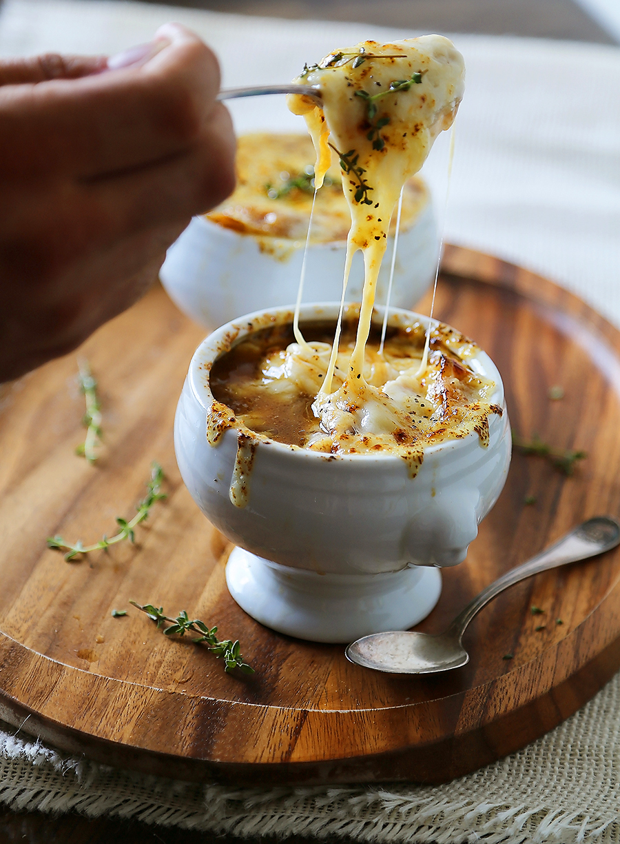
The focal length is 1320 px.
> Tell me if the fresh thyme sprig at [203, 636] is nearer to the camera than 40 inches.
Yes.
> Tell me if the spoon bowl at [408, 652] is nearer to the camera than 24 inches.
Yes.
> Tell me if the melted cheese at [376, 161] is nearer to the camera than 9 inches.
No.
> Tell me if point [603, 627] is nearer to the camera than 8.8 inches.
No.
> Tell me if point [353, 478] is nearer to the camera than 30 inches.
Yes.
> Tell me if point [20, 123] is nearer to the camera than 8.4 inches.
No.
